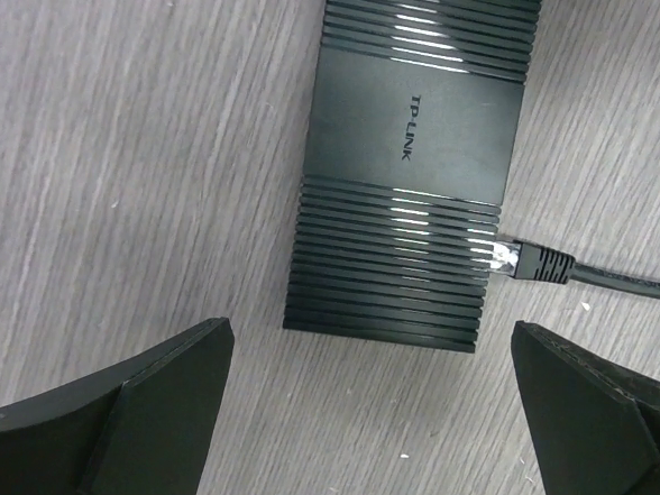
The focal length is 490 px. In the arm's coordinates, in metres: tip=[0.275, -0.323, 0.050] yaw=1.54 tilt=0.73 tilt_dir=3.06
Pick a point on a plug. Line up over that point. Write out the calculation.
Plug: pixel (532, 265)
Where the gripper would land: (368, 322)
Offset right in the image: about 0.058 m
Offset up in the image: about 0.017 m
Image right, in the arm's axes = (cos(yaw), sin(yaw)) = (cos(1.54), sin(1.54)) = (0.031, 1.000)
Image up, in the arm's axes = (-sin(yaw), cos(yaw)) = (-1.000, 0.031)
Move = offset right * image right + offset up * image up = 0.058 * (0.031, 1.000) + 0.017 * (-1.000, 0.031) = (-0.015, 0.059) m
Goal = tip + move = (0.275, -0.323) + (-0.015, 0.059) = (0.260, -0.264) m
Distance to move = sqrt((-0.015)^2 + 0.059^2) = 0.061 m
Already lined up (within 0.02 m)? 0.061 >= 0.02, so no
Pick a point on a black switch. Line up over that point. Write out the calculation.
Black switch: pixel (409, 168)
Where the gripper would land: (368, 322)
Offset right in the image: about 0.013 m
Offset up in the image: about 0.048 m
Image right, in the arm's axes = (cos(yaw), sin(yaw)) = (cos(1.54), sin(1.54)) = (0.031, 1.000)
Image up, in the arm's axes = (-sin(yaw), cos(yaw)) = (-1.000, 0.031)
Move = offset right * image right + offset up * image up = 0.013 * (0.031, 1.000) + 0.048 * (-1.000, 0.031) = (-0.048, 0.014) m
Goal = tip + move = (0.275, -0.323) + (-0.048, 0.014) = (0.227, -0.309) m
Distance to move = sqrt((-0.048)^2 + 0.014^2) = 0.050 m
Already lined up (within 0.02 m)? 0.050 >= 0.02, so no
